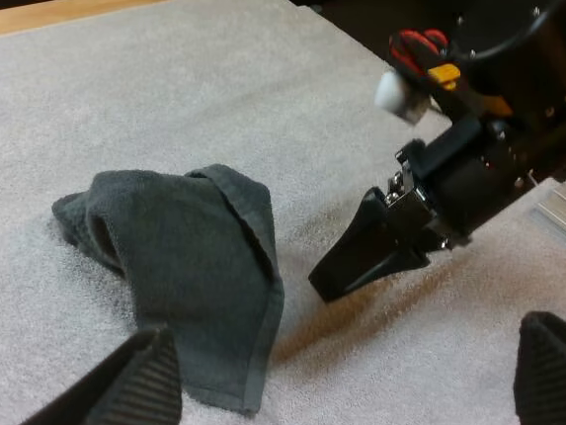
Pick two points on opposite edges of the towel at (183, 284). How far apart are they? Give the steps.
Physical size ~ 12.2 cm
Edge pixels: (136, 322), (271, 215)
Apparent size = sqrt((271 - 136)**2 + (322 - 215)**2) = 172 px
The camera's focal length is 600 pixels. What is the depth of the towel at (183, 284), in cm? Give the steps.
Distance = focal length * physical size / apparent size = 600 * 12.2 / 172 = 42.6 cm
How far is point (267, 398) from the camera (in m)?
0.435
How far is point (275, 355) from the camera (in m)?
0.460
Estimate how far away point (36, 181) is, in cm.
53.3
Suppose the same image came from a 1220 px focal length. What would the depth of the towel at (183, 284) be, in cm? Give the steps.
Distance = focal length * physical size / apparent size = 1220 * 12.2 / 172 = 86.5 cm
